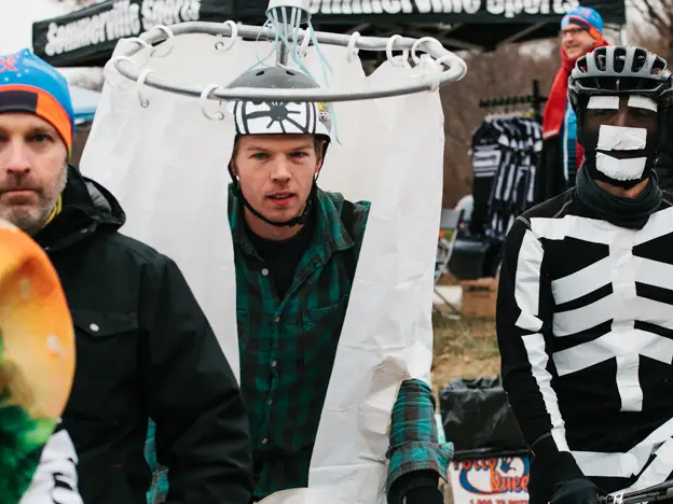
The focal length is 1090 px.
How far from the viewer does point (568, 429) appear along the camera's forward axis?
10.3ft

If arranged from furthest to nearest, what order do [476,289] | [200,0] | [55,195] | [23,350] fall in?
[476,289]
[200,0]
[55,195]
[23,350]

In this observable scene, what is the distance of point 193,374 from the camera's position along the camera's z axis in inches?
82.1

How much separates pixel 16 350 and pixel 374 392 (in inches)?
59.8

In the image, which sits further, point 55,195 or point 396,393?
point 396,393

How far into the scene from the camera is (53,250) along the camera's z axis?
2067mm

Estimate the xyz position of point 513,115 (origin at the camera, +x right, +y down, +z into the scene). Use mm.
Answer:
(2082, -1601, 12695)

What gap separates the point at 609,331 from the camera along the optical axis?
3.11m

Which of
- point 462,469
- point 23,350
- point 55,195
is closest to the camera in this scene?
point 23,350

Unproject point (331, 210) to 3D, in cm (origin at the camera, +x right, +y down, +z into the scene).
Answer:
(-1, -11, 295)

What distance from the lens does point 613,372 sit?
3078 mm

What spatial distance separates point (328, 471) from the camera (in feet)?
9.60

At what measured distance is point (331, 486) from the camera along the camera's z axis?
2.92 m

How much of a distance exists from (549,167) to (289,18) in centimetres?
366

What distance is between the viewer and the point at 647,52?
325cm

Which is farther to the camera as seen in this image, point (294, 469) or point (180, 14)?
point (180, 14)

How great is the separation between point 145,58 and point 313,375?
3.47ft

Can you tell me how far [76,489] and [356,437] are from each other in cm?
124

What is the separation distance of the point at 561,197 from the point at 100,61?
8.99m

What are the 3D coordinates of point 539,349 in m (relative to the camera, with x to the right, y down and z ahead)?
(0.58, 0.28, 3.09)

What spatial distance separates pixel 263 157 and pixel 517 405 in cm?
101

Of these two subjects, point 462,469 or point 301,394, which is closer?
point 301,394

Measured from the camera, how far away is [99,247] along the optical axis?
83.8 inches
